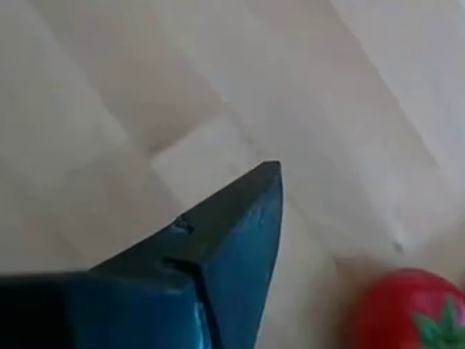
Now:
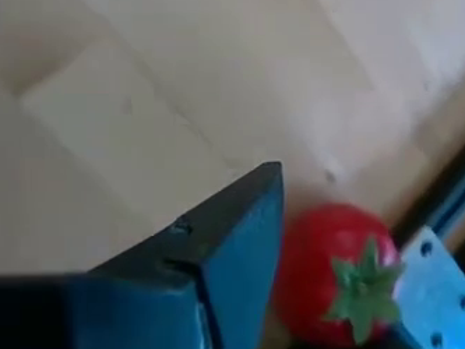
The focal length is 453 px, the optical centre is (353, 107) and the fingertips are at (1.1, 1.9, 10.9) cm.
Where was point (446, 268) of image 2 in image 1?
out of view
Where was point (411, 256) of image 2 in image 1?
out of view
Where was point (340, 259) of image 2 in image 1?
[420, 315]
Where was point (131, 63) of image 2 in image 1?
[238, 132]
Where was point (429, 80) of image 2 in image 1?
out of view
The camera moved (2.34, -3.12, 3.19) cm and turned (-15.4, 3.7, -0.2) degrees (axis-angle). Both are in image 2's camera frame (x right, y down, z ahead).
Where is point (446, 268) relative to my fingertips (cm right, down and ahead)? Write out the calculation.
In image 1: out of view, so can't triangulate
Depth: about 27.4 cm
Right of the camera = (x - centre x) * depth / focal length = (446 - 353) * 27.4 / 453 = 5.6 cm
Down from the camera = (y - centre y) * depth / focal length = (268 - 107) * 27.4 / 453 = 9.7 cm
From the fingertips = (right, down, depth) - fingertips = (5.6, 9.7, 27.4) - (1.1, 1.9, 10.9) = (4.5, 7.8, 16.5) cm
Between the fingers? no
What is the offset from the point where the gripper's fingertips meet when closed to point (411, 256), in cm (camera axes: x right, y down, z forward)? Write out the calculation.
In image 1: out of view, so can't triangulate
Depth: about 26.1 cm
Right of the camera = (x - centre x) * depth / focal length = (411 - 353) * 26.1 / 453 = 3.3 cm
Down from the camera = (y - centre y) * depth / focal length = (256 - 107) * 26.1 / 453 = 8.6 cm
From the fingertips = (right, down, depth) - fingertips = (3.3, 8.6, 26.1) - (1.1, 1.9, 10.9) = (2.2, 6.7, 15.2) cm
Between the fingers? no
